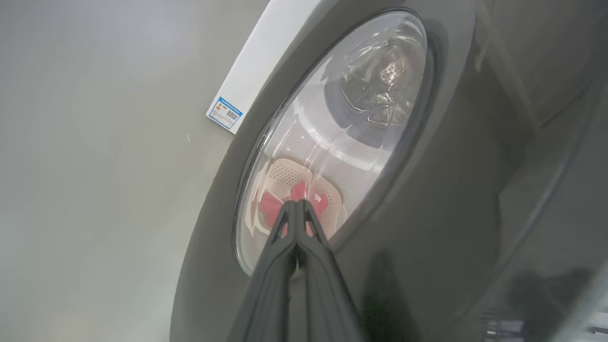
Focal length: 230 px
Give me the range from the camera to the surface at (x=141, y=289).
[A] 0.502 m
[B] 0.237 m
=> [A] 0.502 m
Estimate how far from the lens the surface at (x=87, y=285) is.
[A] 0.234 m
[B] 0.839 m
[C] 0.443 m
=> [C] 0.443 m
Distance of the surface at (x=193, y=202) from camera < 1 m?
[A] Yes
[B] No
=> [A] Yes
Estimate how far from the lens the surface at (x=155, y=295) is.
[A] 1.032 m
[B] 0.516 m
=> [B] 0.516 m
In this photo, does the surface at (x=130, y=308) lie less than 1 m from the point the shot was taken from?
[A] Yes
[B] No
=> [A] Yes
How far off is the surface at (x=87, y=285) from the surface at (x=130, y=308)?
[A] 0.210 m
[B] 0.097 m
=> [B] 0.097 m
